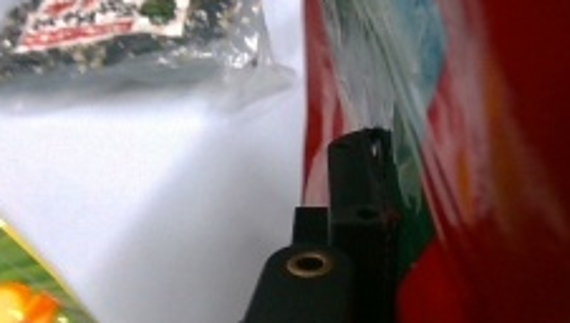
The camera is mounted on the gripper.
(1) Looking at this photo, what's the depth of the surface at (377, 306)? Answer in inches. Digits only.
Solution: 3.2
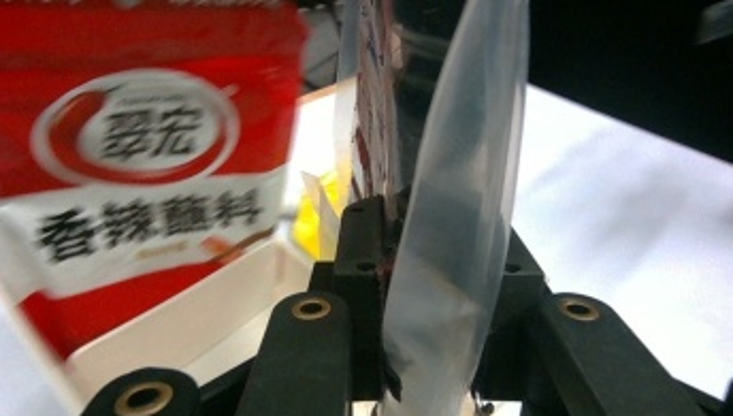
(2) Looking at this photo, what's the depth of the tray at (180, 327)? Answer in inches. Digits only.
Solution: 10.7
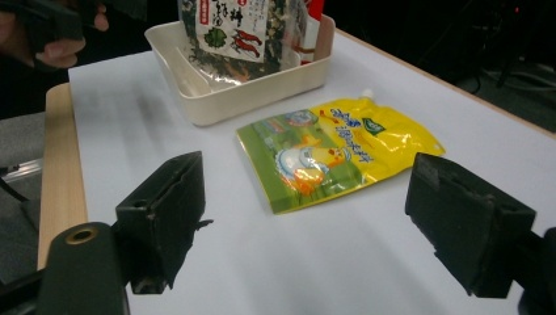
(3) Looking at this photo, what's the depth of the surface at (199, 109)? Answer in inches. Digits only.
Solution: 13.5
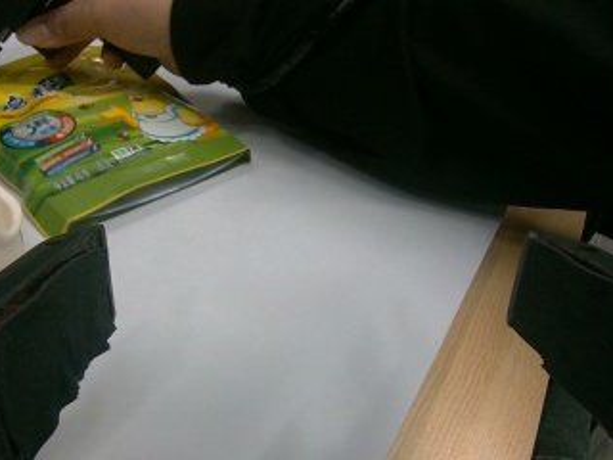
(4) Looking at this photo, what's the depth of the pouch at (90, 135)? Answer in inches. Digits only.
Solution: 9.2
